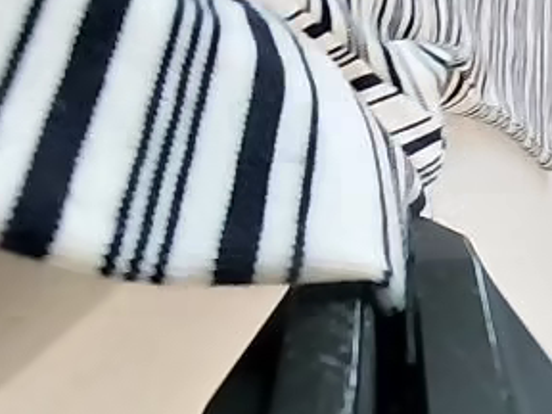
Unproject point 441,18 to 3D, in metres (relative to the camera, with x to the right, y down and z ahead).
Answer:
(0.062, -0.072, 0.213)

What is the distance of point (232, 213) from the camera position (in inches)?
2.76

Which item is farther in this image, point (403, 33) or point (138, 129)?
point (403, 33)

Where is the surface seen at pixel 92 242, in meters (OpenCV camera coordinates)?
(-0.020, 0.004, 0.071)

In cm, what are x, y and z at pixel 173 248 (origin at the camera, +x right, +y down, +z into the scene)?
(-1.1, 0.5, 7.1)

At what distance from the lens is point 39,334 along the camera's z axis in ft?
0.333

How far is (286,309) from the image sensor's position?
0.067 meters

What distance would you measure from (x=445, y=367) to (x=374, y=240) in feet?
0.058

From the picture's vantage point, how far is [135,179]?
70 mm

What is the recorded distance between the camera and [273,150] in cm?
7.2

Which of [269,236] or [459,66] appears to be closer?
[269,236]

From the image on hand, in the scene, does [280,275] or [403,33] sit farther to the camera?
[403,33]

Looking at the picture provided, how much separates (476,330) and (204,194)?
3.5cm

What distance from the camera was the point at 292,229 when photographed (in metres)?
0.070

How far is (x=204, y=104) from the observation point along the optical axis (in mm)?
72

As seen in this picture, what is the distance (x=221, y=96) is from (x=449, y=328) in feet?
0.125

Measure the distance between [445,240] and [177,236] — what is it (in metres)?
0.032

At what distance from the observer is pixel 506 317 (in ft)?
0.205

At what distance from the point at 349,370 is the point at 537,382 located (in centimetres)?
2.0

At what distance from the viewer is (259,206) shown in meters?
0.070
